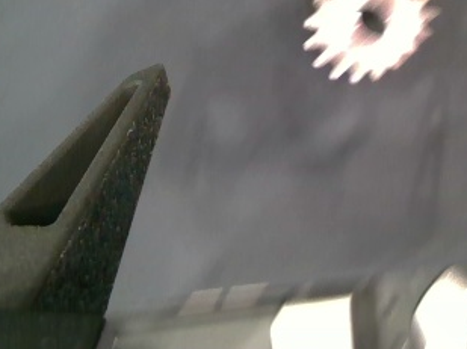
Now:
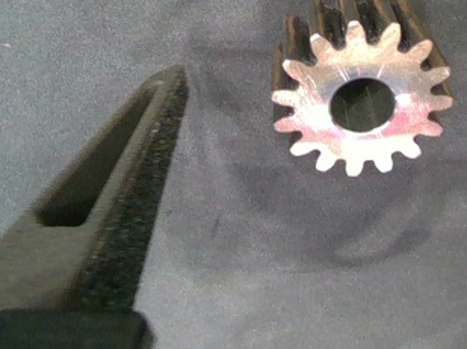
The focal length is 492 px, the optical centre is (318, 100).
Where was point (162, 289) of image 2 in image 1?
[198, 196]
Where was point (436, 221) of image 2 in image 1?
[410, 135]
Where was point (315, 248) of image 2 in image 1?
[319, 158]
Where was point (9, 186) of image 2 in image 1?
[92, 104]
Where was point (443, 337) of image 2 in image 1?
[414, 239]
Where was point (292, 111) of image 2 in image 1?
[317, 33]
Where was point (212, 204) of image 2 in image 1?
[244, 120]
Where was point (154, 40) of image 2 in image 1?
out of view
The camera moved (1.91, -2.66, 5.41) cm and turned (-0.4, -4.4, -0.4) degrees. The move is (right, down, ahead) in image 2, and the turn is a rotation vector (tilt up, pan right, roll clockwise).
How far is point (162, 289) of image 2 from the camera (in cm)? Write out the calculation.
Same point in image 1: (198, 196)
Lens distortion: small
Without the rotation = (198, 196) rotated by (0.4, 4.4, 0.4) degrees = (237, 190)
Shift in y = 190 - 289 = -99 px
Pixels from centre = 190 - 100 = 90 px
Depth = (focal length * move down - pixels from centre * move ahead) / shift = (492 * (-2.66) - 90 * 5.41) / (-99) = (-1308.72 - 486.9) / (-99) = -1795.62 / (-99) = 18.1 cm
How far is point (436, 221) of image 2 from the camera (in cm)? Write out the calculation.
Same point in image 1: (410, 135)
Lens distortion: small
Without the rotation = (410, 135) rotated by (0.4, 4.4, 0.4) degrees = (449, 133)
Shift in y = 133 - 221 = -88 px
Pixels from centre = 133 - 100 = 33 px
Depth = (focal length * move down - pixels from centre * move ahead) / shift = (492 * (-2.66) - 33 * 5.41) / (-88) = (-1308.72 - 178.53) / (-88) = -1487.25 / (-88) = 16.9 cm
